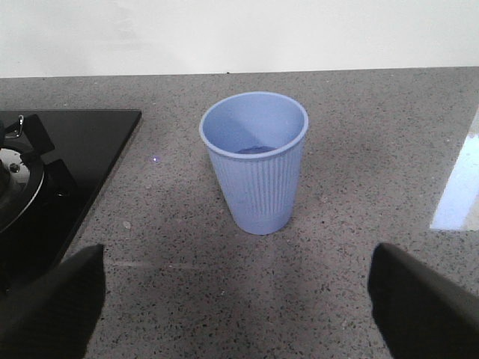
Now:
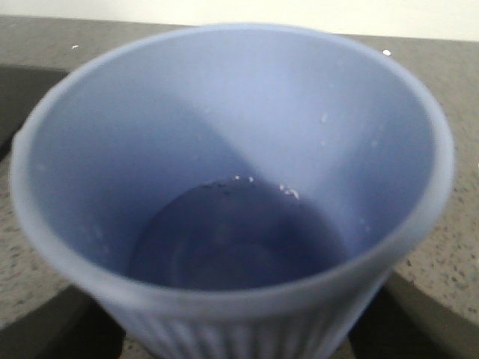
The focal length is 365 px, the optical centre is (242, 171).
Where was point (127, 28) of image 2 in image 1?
[168, 78]
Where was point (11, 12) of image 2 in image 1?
[93, 73]
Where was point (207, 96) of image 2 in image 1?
[222, 120]
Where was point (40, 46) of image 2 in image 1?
[118, 95]
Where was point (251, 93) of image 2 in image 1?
[238, 118]
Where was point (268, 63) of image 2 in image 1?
[243, 106]
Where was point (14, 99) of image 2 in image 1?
[116, 128]
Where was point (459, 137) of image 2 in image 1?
[363, 128]
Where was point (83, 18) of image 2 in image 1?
[139, 73]
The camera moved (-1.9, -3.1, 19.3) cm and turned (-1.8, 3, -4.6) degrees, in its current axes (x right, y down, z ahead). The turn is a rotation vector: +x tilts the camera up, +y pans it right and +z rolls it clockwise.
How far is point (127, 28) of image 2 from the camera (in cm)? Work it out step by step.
Match in image 1: (168, 78)
Lens distortion: small
With the camera's turn undone = (168, 78) rotated by (1.8, -3, 4.6) degrees = (156, 58)
Disparity in y = 58 - 28 = 30 px
Pixels from centre = 58 - 171 = -113 px
Depth = (focal length * move down - pixels from centre * move ahead) / disparity = (365 * (-3.1) - (-113) * 19.3) / 30 = (-1131.5 - (-2180.9)) / 30 = 1049.4 / 30 = 35.0 cm
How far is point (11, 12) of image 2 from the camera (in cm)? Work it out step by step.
Match in image 1: (93, 73)
Lens distortion: small
With the camera's turn undone = (93, 73) rotated by (1.8, -3, 4.6) degrees = (78, 45)
Disparity in x = 78 - 11 = 67 px
Pixels from centre = 78 - 242 = -164 px
Depth = (focal length * move right - pixels from centre * move ahead) / disparity = (365 * (-1.9) - (-164) * 19.3) / 67 = (-693.5 - (-3165.2)) / 67 = 2471.7 / 67 = 36.9 cm
